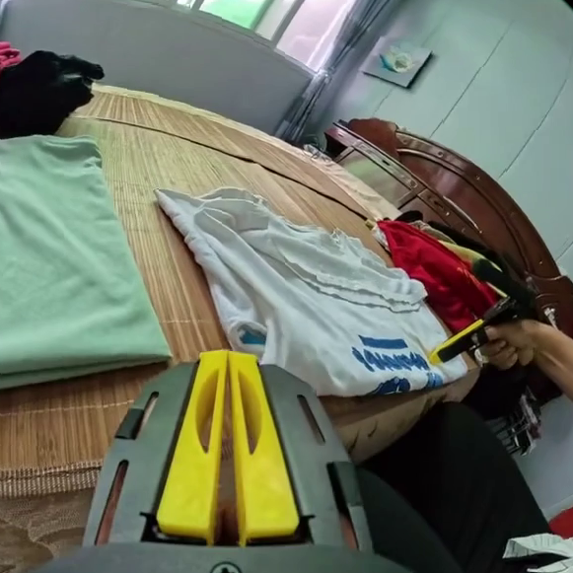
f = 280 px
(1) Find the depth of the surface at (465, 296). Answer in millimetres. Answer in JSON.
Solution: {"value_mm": 887}
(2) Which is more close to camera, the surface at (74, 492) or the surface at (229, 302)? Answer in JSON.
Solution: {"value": "surface at (74, 492)"}
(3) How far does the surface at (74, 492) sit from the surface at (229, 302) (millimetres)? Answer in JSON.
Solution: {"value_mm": 207}
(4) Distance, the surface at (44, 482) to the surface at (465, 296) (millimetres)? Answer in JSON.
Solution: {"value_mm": 1105}
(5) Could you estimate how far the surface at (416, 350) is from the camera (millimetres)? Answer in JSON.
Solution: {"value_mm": 512}
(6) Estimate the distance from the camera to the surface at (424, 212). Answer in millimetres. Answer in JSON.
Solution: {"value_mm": 1767}
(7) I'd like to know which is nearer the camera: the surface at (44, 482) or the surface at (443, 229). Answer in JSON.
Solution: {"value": "surface at (44, 482)"}
